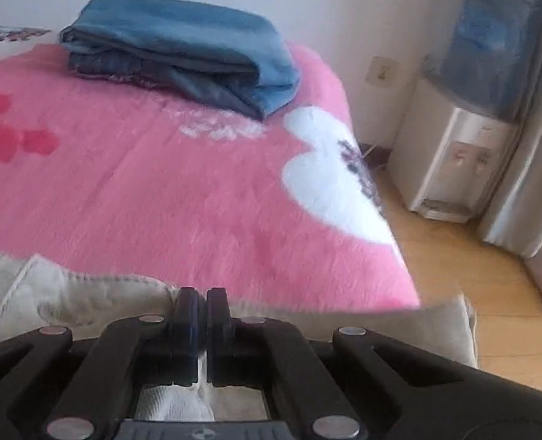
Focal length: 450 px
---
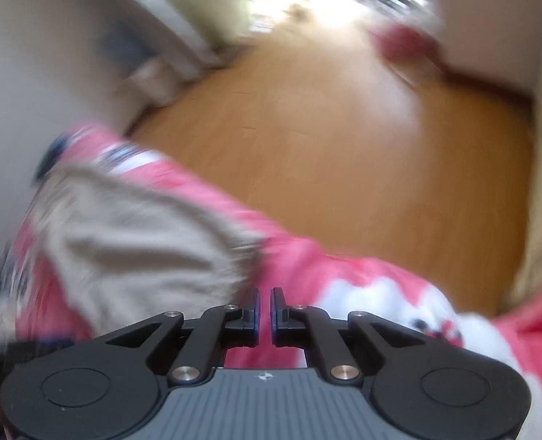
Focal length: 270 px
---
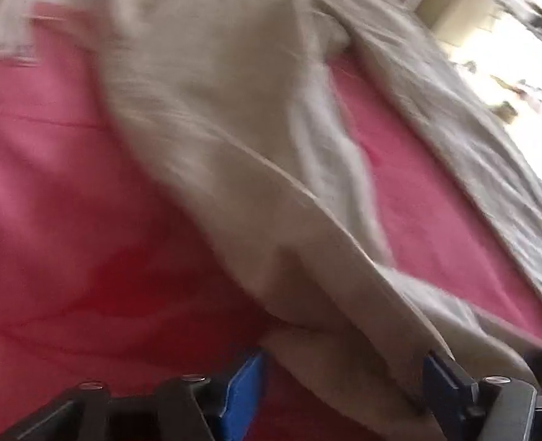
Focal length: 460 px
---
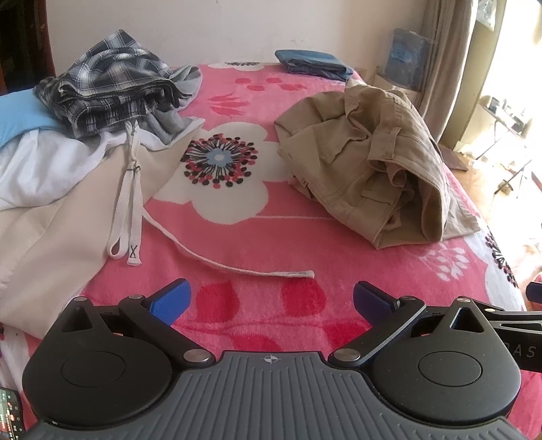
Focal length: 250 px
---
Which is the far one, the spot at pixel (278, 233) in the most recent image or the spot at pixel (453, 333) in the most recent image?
the spot at pixel (278, 233) in the most recent image

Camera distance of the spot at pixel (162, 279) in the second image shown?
9.1 in

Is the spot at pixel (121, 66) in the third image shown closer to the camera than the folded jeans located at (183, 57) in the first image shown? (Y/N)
Y

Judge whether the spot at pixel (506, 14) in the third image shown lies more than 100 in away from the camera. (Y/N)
N

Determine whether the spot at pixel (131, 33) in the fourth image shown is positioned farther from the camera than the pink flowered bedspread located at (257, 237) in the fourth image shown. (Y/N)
Y

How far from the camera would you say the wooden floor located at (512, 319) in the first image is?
42.3 in

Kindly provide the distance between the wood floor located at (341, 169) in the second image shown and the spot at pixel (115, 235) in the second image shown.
26.7 in

